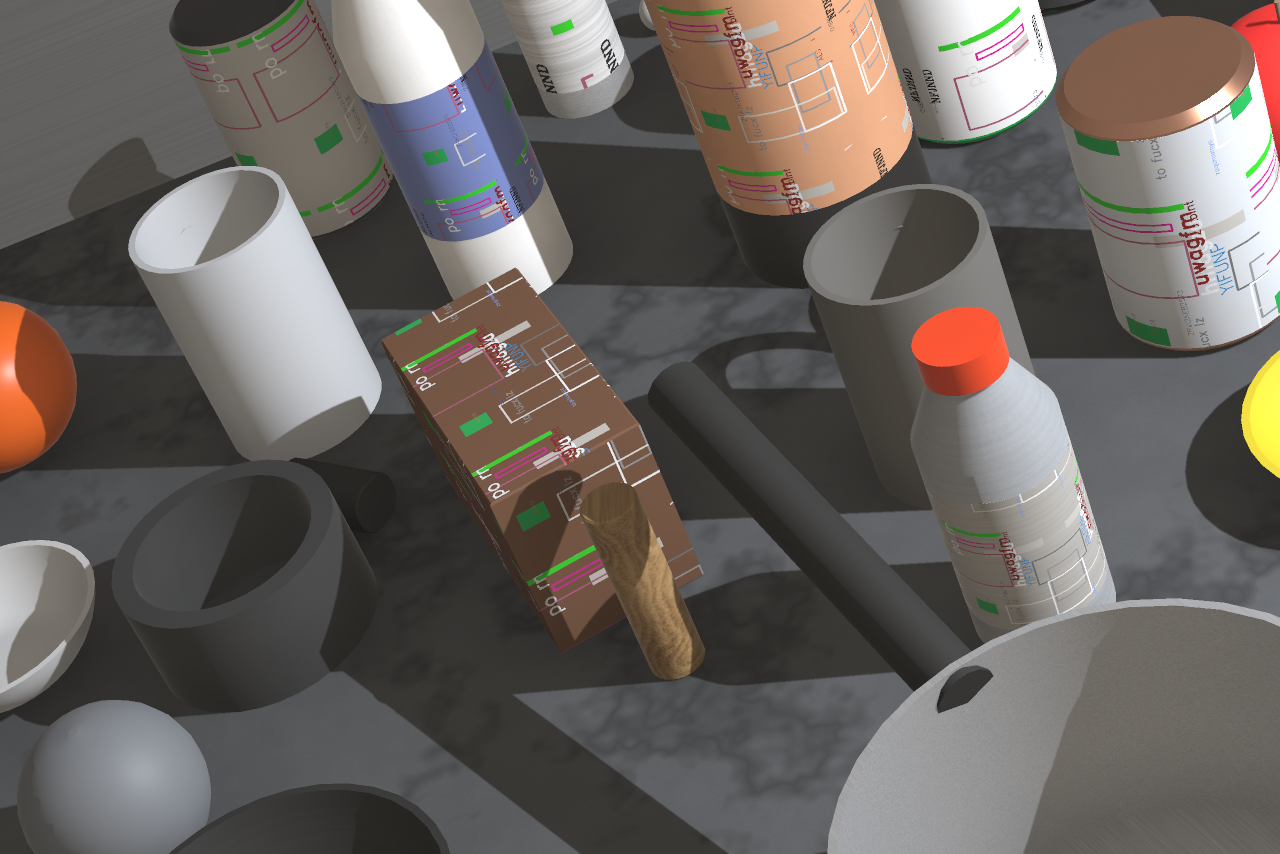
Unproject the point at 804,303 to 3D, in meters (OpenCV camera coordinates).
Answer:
(0.069, -0.052, 1.196)

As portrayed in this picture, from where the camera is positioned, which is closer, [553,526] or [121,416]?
[553,526]

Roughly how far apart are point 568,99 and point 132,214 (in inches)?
9.38

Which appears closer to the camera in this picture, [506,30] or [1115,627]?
[1115,627]

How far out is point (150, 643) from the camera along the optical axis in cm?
110.8

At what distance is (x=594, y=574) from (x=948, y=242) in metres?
0.18

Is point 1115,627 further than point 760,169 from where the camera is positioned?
No

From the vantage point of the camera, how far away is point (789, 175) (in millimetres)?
1164

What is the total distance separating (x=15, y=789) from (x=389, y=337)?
0.760 feet

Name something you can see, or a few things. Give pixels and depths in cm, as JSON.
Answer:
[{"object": "can", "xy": [1178, 179], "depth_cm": 103.6}, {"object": "mug", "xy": [256, 313], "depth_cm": 118.0}]

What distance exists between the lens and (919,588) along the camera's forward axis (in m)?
1.04

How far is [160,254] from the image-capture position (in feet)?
3.99

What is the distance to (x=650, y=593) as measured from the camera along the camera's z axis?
40.25 inches

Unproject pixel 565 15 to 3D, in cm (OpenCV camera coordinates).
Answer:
(-3.5, -19.2, 132.8)

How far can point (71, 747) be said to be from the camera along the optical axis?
1.02 metres

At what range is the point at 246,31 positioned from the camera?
50.42 inches

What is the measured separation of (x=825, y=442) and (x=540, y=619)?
0.13m

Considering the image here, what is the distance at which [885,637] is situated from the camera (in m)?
0.89
